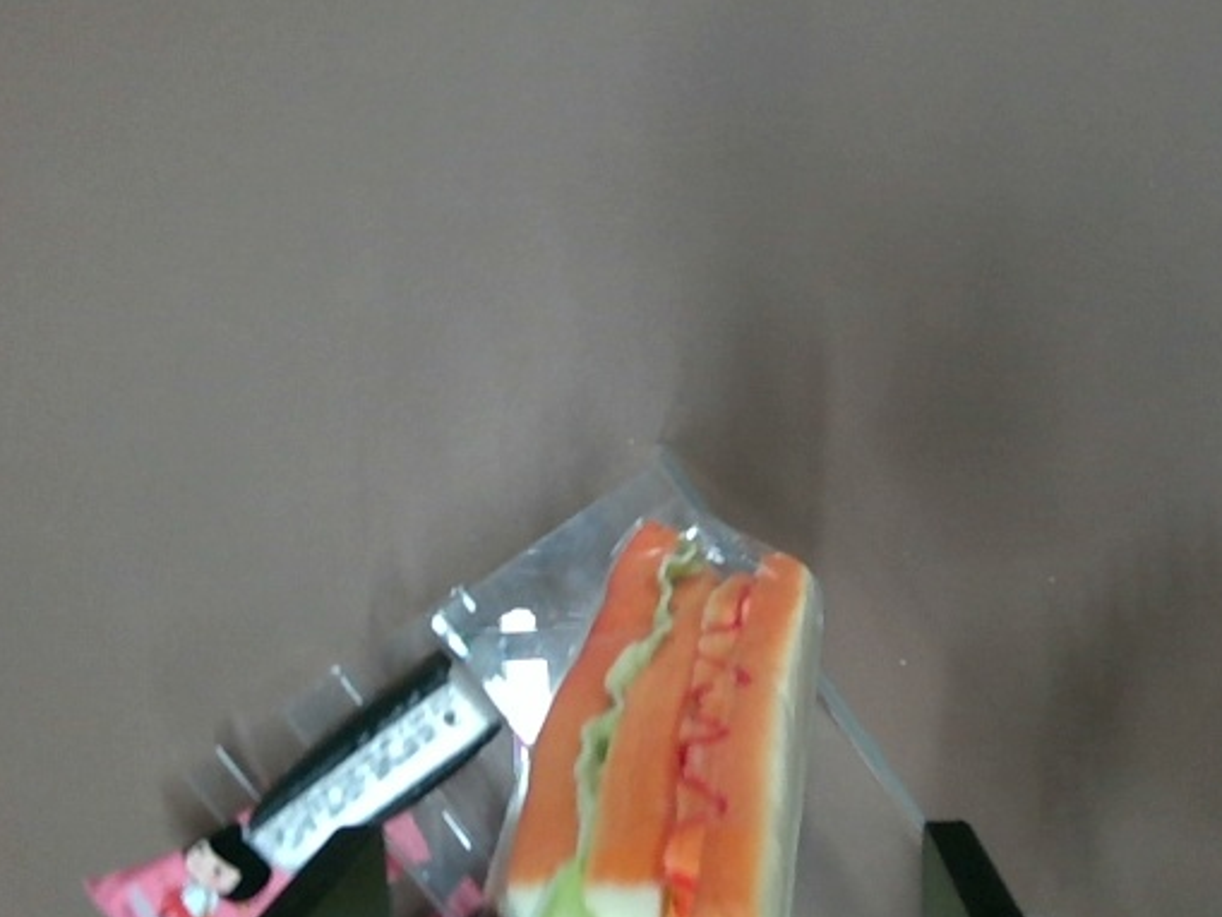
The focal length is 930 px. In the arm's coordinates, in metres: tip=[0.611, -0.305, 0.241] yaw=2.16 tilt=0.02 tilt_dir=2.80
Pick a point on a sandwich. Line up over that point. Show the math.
Sandwich: at (649, 879)
Spot straight below the gripper: (663, 832)
Offset right in the picture ≈ -0.001 m
Offset up in the picture ≈ -0.004 m
Picture right, in the arm's axes = (cos(yaw), sin(yaw)) = (cos(2.16), sin(2.16)) = (-0.556, 0.831)
Picture up, in the arm's axes = (-sin(yaw), cos(yaw)) = (-0.831, -0.556)
Move = offset right × picture right + offset up × picture up = -0.001 × (-0.556, 0.831) + (-0.004) × (-0.831, -0.556) = (0.004, 0.001) m
Target = tip + move = (0.611, -0.305) + (0.004, 0.001) = (0.615, -0.304) m
Distance to move = √(0.004² + 0.001²) = 0.004 m
Lined up before moving (within 0.02 m)? 0.004 < 0.02, so yes
